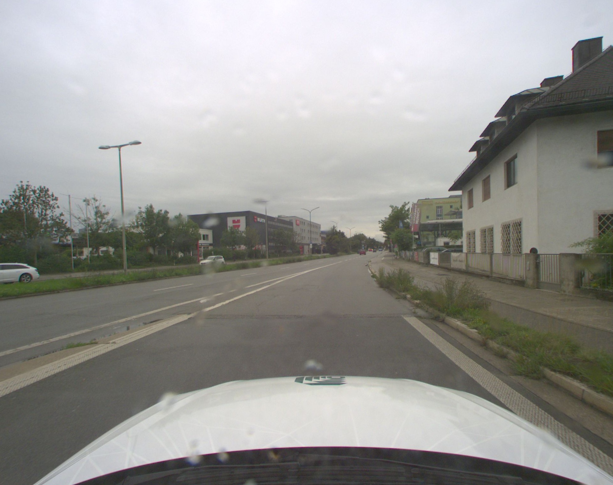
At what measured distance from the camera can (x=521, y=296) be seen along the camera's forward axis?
8929 mm

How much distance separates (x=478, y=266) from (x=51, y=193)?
1535 inches

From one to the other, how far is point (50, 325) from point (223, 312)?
4.07 metres

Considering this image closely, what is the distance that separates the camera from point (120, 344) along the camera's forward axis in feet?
17.9

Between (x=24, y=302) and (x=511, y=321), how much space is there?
1531 centimetres

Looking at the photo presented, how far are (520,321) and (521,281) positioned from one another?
6921 millimetres

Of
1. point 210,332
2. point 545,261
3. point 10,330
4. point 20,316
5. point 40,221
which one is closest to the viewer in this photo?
point 210,332

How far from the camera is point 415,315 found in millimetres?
7486

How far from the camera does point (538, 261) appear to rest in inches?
405

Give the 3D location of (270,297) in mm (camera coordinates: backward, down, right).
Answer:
(-11482, 2024, -1315)

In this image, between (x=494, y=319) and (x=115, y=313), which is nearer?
(x=494, y=319)

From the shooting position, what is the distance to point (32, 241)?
99.3 ft

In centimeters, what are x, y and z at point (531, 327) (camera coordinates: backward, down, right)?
(-504, 143, 383)

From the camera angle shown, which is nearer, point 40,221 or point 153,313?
point 153,313

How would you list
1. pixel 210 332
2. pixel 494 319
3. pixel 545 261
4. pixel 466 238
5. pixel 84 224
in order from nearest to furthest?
pixel 494 319
pixel 210 332
pixel 545 261
pixel 466 238
pixel 84 224

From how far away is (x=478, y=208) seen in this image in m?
20.9

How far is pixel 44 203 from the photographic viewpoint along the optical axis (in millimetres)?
32129

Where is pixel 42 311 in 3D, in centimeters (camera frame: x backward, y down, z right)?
(-938, 205, -785)

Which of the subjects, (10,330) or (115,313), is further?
(115,313)

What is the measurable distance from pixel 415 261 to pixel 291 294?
895 inches

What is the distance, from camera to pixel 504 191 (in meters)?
15.9

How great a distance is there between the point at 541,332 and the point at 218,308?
7.82m

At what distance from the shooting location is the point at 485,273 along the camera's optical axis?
46.2 ft
